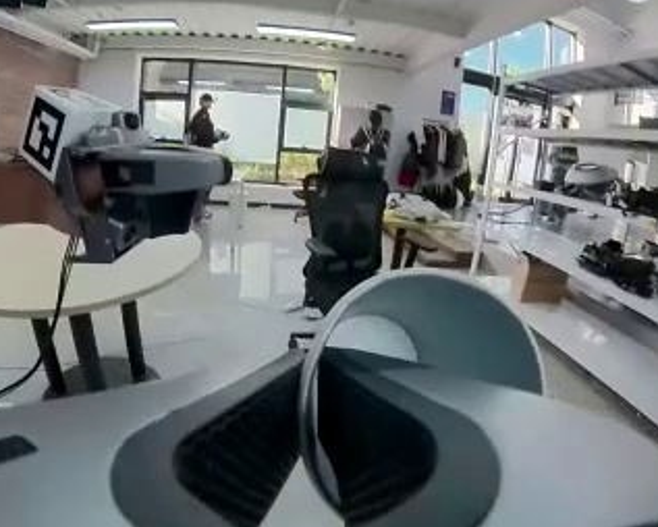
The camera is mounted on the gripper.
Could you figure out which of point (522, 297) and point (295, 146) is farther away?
Point (295, 146)

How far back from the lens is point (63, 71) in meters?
About 3.84m

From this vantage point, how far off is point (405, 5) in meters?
About 3.03m

